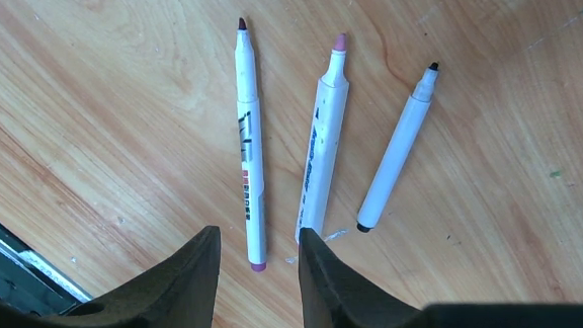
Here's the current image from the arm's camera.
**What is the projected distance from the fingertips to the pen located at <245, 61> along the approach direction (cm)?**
About 6.2 centimetres.

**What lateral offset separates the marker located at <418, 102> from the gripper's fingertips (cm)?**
About 6.4 centimetres right, I think.

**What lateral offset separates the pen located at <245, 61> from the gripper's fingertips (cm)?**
About 0.6 centimetres left.

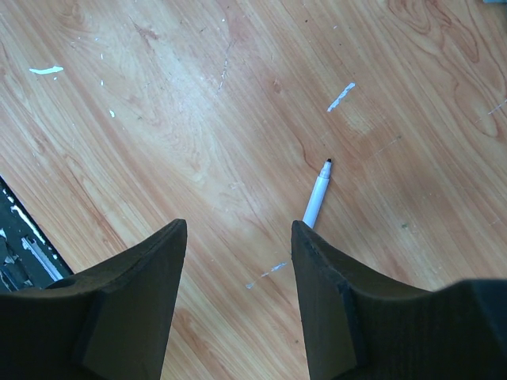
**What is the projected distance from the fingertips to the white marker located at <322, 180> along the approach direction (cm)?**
About 7.2 centimetres.

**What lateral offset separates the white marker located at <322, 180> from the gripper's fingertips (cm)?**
About 6.0 centimetres right, I think.

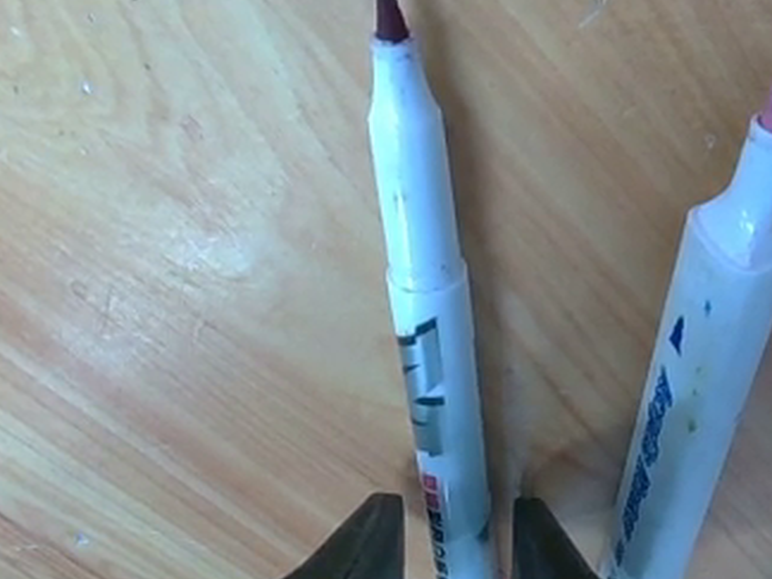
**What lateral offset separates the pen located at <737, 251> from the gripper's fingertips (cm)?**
About 3.2 centimetres right, I think.

